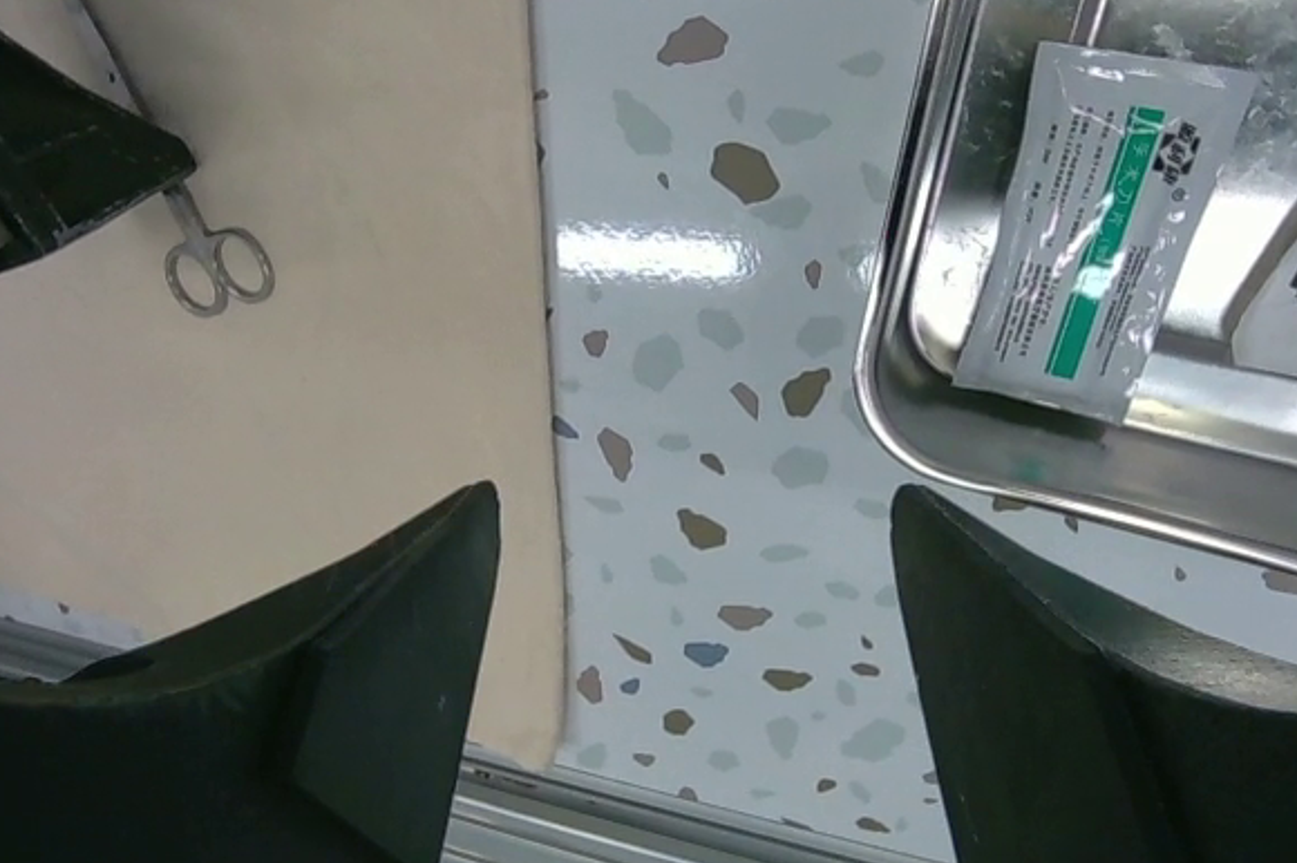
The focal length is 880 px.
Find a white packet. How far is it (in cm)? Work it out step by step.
Location: (1099, 220)
Edge pixels: (1057, 408), (1151, 58)
Apparent span = √((1151 − 1057)² + (408 − 58)²) = 362 px
Physical span ≈ 9.2 cm
Distance = focal length × physical span ÷ apparent span = 880 × 9.2 ÷ 362 = 22.4 cm
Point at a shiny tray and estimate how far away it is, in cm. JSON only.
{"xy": [920, 376], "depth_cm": 25.7}
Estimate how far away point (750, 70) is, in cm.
24.2
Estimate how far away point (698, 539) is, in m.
0.317
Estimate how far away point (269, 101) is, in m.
0.291
